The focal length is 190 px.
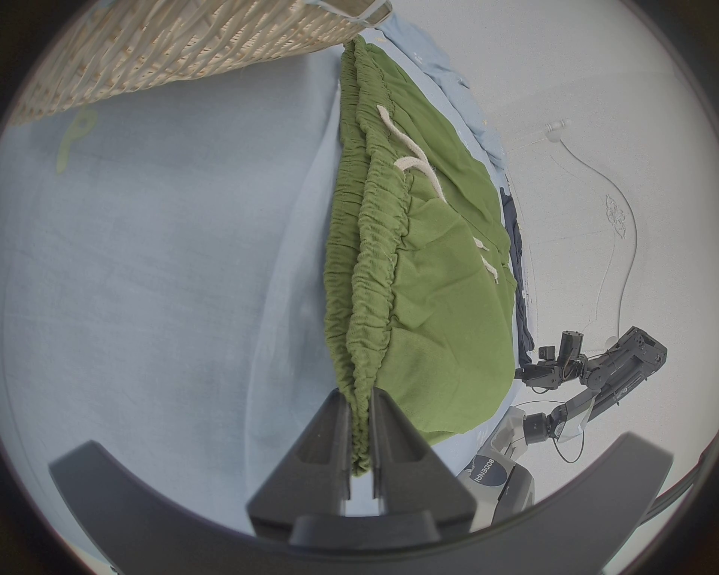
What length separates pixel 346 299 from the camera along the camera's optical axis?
0.301 ft

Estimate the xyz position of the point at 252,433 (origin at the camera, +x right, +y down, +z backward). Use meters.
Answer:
(-0.047, 0.064, -0.066)

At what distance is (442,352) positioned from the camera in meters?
0.117

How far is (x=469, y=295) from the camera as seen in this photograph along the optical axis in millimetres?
139

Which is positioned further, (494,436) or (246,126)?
(494,436)

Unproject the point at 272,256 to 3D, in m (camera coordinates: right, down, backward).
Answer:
(-0.039, -0.014, -0.083)

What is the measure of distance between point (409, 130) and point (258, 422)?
0.218m

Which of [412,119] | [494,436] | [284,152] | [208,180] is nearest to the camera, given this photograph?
[208,180]

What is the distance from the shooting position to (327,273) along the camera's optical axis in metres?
0.094

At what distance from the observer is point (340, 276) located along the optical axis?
0.308 ft

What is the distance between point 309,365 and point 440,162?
0.202 m

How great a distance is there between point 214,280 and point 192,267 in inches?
0.41

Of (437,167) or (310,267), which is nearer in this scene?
(310,267)

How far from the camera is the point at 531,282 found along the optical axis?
769 mm

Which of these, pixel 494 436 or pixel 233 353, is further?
pixel 494 436

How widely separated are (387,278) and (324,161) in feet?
0.265

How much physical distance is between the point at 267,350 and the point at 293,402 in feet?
0.095

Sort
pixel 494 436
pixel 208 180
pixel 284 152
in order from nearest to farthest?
pixel 208 180 → pixel 284 152 → pixel 494 436

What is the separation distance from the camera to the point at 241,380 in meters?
0.068

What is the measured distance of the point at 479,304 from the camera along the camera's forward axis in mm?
144

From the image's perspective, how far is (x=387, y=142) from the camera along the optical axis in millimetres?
111

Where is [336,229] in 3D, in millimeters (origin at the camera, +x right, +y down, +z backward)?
(-12, -31, -99)

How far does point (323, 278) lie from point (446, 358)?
0.096m
